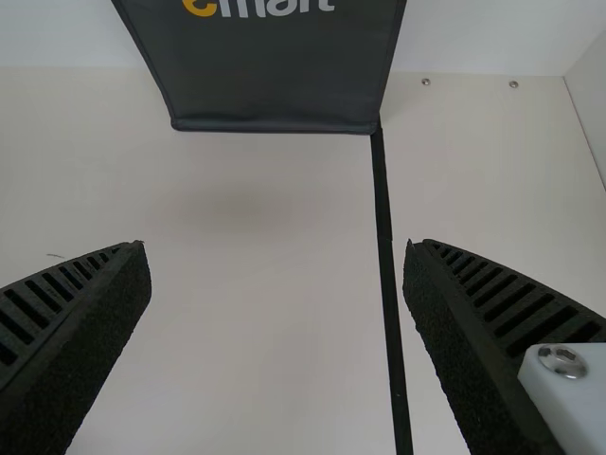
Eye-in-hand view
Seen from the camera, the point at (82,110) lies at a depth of 0.557 m.
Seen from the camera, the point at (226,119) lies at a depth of 0.529 m.
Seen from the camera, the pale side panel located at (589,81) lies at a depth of 0.539 m.
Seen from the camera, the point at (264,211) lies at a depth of 0.487 m.
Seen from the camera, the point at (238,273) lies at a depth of 0.452 m.
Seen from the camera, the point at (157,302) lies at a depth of 0.436 m.
